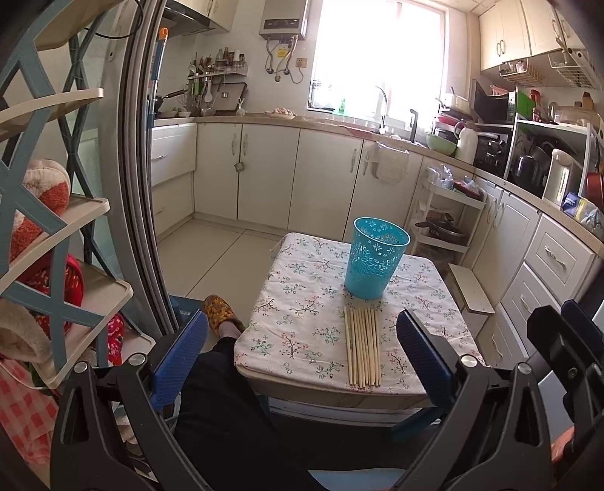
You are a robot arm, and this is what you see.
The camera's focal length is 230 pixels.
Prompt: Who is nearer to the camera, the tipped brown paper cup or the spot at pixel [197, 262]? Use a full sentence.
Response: I'd need a view that shows the tipped brown paper cup, and this one doesn't.

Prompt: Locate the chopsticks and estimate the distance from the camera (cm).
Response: [363, 348], 38.7 cm

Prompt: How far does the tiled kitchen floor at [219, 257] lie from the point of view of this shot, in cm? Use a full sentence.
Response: The range from the camera to the tiled kitchen floor at [219, 257] is 129.7 cm.

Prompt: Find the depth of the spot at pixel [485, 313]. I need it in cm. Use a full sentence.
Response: The spot at pixel [485, 313] is at a depth of 73.6 cm.

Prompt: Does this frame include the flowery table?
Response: Yep

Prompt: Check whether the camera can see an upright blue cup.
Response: Yep

